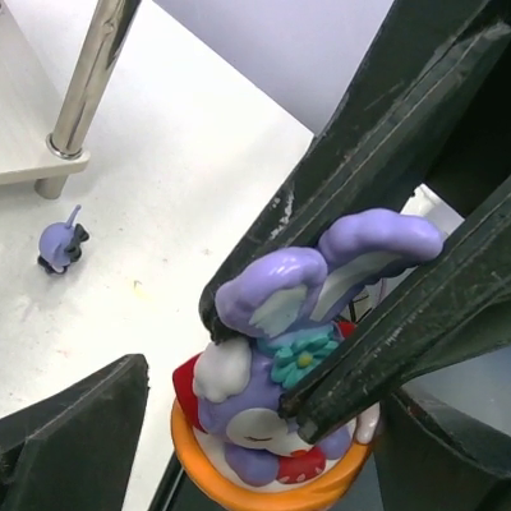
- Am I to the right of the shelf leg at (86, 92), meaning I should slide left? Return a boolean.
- true
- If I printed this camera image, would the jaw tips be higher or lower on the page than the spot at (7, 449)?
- higher
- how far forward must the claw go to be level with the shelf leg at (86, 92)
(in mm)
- about 288 millimeters
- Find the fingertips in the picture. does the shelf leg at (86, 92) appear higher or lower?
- higher
